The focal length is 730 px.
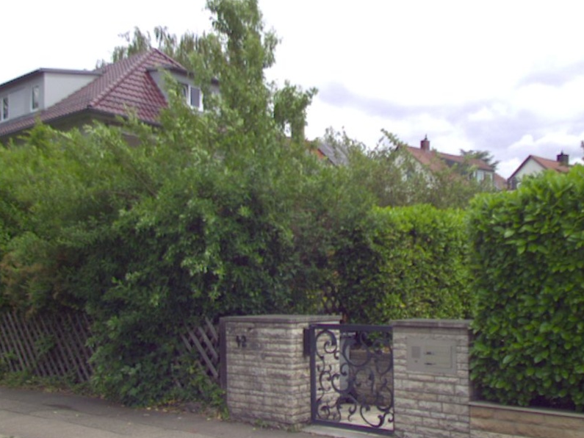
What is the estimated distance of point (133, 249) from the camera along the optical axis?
29.3 feet

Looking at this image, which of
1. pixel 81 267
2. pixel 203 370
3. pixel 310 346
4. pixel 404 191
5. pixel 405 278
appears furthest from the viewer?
pixel 404 191

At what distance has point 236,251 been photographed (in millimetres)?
8397

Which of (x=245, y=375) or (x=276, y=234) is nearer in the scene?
(x=245, y=375)

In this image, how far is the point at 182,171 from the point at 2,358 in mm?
4854

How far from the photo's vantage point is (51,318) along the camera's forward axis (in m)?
10.9

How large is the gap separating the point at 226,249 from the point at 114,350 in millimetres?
2316

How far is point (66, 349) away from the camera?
10492mm

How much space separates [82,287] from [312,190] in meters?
3.39

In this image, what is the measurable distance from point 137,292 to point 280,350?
7.45ft

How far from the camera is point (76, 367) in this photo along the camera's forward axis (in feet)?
33.6

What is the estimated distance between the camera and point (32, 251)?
973 centimetres

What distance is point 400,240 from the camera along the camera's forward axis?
9.60 metres

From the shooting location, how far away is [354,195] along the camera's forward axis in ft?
26.6

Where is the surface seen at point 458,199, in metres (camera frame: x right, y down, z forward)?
(4.20, -0.47, 18.65)

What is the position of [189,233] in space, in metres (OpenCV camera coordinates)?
(-1.15, 0.16, 8.18)

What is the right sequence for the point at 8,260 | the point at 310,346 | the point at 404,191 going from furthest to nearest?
1. the point at 404,191
2. the point at 8,260
3. the point at 310,346

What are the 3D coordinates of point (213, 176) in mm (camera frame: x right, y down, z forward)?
(-881, -460, 8234)

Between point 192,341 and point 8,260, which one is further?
point 8,260

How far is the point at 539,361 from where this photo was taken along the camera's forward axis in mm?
5692

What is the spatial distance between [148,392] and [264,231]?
2.44m

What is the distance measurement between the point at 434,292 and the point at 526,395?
4.36 meters
